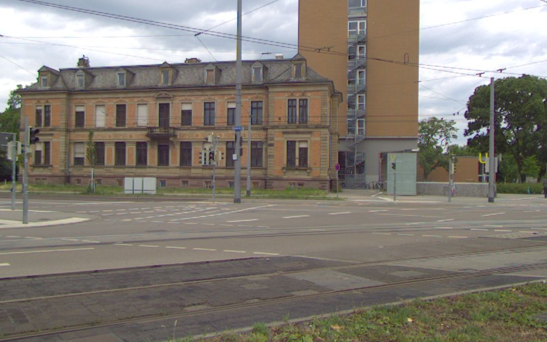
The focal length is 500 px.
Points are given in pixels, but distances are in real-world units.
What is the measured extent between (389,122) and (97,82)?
43326 mm

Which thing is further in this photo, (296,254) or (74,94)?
(74,94)

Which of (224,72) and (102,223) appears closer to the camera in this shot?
(102,223)

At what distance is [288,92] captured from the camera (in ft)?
170

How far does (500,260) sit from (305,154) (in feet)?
137

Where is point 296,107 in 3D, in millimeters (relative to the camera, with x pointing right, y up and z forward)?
(2295, 6249, 51823)

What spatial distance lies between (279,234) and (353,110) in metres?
65.2

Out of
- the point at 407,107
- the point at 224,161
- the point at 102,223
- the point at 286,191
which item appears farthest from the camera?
the point at 407,107

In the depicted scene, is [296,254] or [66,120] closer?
[296,254]

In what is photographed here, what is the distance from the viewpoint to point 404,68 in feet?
254

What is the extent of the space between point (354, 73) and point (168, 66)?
111 ft

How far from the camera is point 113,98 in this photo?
55.3m

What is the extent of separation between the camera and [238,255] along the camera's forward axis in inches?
359

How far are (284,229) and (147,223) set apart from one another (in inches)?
177

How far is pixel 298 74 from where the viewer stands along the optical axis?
5175 cm

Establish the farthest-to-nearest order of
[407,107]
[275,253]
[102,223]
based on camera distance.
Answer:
[407,107]
[102,223]
[275,253]

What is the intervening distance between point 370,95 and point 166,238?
69325 millimetres

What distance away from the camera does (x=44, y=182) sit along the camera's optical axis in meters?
50.8

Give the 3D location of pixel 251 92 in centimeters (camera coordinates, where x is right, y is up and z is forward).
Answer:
(-242, 801, 5301)

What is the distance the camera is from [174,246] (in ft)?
34.0

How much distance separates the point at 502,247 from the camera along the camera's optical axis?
38.6ft

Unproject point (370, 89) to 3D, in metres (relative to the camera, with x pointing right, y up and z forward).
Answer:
(14.47, 11.93, 77.89)

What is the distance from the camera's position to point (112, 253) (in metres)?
9.21
